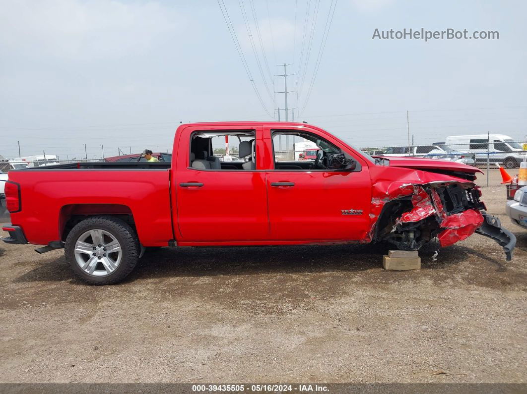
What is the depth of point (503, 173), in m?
6.676
